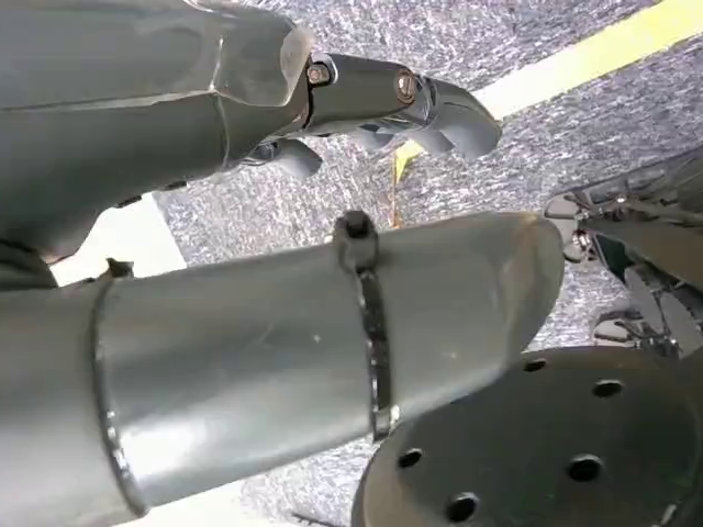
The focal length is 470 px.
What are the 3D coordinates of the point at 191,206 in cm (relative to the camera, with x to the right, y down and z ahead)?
(-32.9, -11.7, 99.3)

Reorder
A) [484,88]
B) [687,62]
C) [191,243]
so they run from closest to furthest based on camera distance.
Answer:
1. [687,62]
2. [484,88]
3. [191,243]

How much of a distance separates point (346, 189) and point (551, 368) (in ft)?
2.099

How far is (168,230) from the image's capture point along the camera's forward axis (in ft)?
3.488

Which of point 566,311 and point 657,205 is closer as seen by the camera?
point 657,205

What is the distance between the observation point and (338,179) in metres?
0.773

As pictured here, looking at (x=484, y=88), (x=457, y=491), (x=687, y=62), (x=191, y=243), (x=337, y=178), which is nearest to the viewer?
(x=457, y=491)

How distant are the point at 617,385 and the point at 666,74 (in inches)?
19.25

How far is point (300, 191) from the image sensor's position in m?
0.827

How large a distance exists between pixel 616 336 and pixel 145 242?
3.110ft

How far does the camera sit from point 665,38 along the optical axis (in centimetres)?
47.2

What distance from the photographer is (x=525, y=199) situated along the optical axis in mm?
621

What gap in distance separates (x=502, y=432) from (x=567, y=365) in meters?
0.037

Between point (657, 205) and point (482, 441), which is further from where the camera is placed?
point (657, 205)

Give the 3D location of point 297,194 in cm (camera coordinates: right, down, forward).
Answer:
(-9.4, -12.0, 83.4)

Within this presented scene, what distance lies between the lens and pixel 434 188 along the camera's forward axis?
2.264 ft

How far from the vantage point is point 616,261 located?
1.522ft

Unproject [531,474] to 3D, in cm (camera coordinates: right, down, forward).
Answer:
(4.8, 5.6, 12.1)

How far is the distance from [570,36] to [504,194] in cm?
20.5

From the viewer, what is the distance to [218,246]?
3.281ft

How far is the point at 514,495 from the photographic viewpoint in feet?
0.389

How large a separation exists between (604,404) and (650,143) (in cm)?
49.4

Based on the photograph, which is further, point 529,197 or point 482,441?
point 529,197
